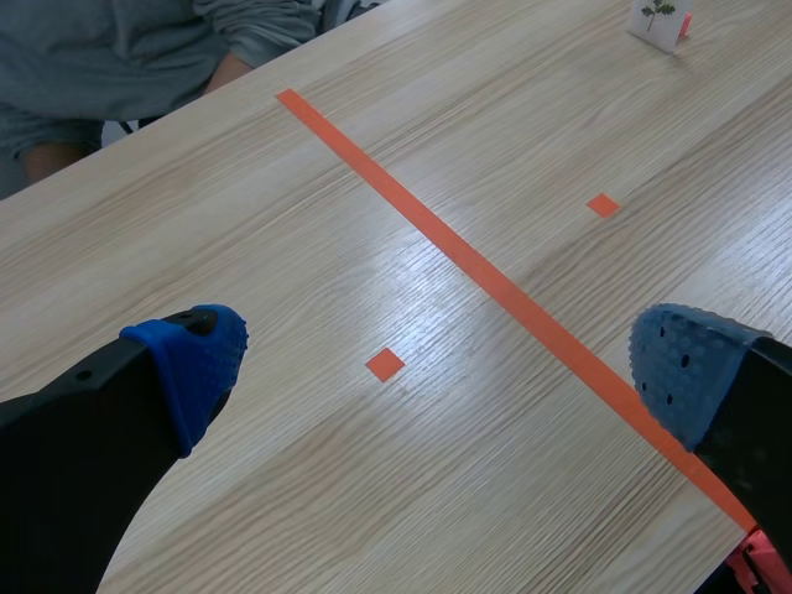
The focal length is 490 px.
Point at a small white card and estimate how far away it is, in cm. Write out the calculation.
Pixel: (656, 20)
Endpoints: (628, 27), (688, 27)
Span in pixels = 688 - 628 = 60 px
True span ≈ 5.8 cm
Depth = focal length · true span / span in pixels = 490 · 5.8 / 60 = 47.4 cm
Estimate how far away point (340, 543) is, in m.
0.282
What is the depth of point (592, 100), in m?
0.455
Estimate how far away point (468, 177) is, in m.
0.422
